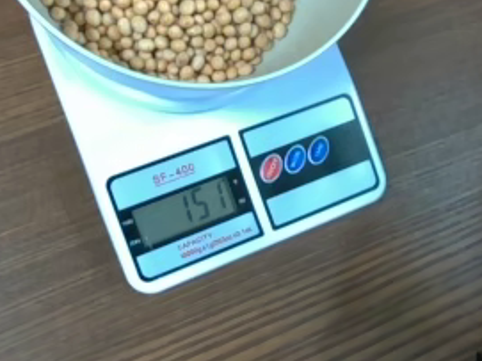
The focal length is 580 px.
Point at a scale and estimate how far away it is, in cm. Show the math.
Location: (224, 175)
Edges: (84, 162), (346, 66)
Size in pixels = sqrt((346 - 84)^2 + (162 - 66)^2) = 279 px
Actual size ≈ 15.1 cm
Depth = focal length * actual size / size in pixels = 580 * 15.1 / 279 = 31.4 cm
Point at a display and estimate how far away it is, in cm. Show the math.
Location: (196, 207)
Edges: (139, 229), (230, 194)
Size in pixels = sqrt((230 - 139)^2 + (229 - 194)^2) = 97 px
Actual size ≈ 5.0 cm
Depth = focal length * actual size / size in pixels = 580 * 5.0 / 97 = 29.9 cm
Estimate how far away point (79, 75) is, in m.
0.286
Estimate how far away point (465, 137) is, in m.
0.355
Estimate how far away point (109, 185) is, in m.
0.286
